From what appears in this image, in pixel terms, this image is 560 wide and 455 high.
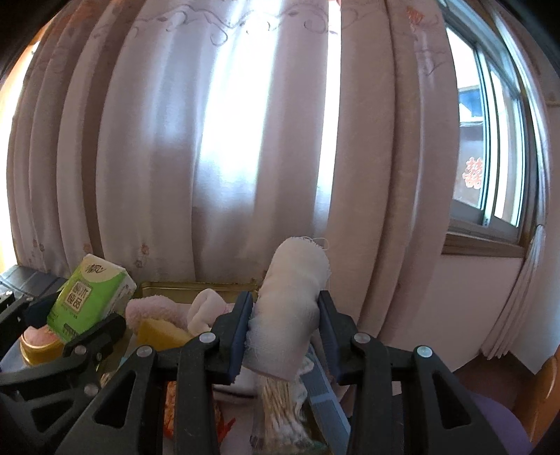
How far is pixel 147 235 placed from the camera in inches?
11.95

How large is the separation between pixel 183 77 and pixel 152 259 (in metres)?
0.30

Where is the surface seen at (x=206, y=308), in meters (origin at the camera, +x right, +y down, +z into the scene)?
(-0.076, 0.068, 0.200)

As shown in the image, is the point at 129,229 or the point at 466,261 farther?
the point at 466,261

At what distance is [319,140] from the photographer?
0.952 feet

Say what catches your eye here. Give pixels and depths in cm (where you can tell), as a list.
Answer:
- gold tray (196, 287)
- white rolled cloth (292, 305): 10.1 cm

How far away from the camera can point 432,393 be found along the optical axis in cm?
4.2

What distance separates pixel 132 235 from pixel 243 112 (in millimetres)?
268

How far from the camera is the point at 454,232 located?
47.4 cm

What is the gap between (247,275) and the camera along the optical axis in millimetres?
363

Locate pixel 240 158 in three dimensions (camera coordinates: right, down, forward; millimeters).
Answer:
(-62, -121, 297)

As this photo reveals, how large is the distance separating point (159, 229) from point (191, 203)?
69 millimetres

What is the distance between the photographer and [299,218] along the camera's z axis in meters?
0.33

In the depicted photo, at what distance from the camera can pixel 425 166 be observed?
10.22 inches

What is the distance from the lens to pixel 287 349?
89 mm

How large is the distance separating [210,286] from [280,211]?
6.45 inches

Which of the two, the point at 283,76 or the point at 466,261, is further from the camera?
the point at 466,261

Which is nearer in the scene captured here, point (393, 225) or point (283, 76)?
point (393, 225)
